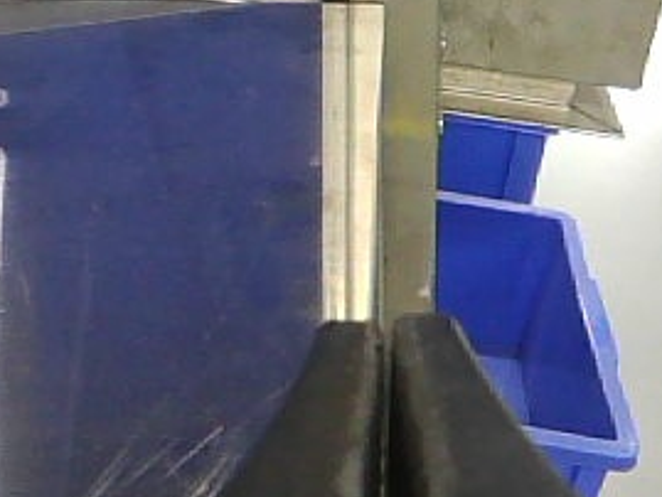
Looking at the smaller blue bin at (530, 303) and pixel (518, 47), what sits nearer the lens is pixel (518, 47).
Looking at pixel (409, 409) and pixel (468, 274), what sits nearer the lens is pixel (409, 409).
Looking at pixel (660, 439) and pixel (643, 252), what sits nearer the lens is pixel (660, 439).
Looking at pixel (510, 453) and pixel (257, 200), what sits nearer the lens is pixel (510, 453).
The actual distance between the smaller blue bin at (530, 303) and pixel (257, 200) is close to 0.928 metres.
